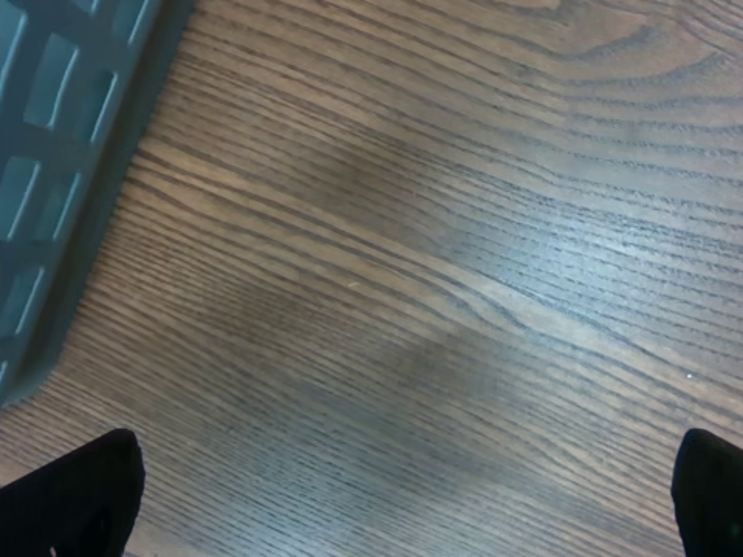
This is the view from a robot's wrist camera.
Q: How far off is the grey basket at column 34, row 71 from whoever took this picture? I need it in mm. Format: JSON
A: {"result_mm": 137}
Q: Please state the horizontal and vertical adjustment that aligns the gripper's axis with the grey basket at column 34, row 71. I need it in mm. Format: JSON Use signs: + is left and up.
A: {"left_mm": 100, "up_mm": 63}
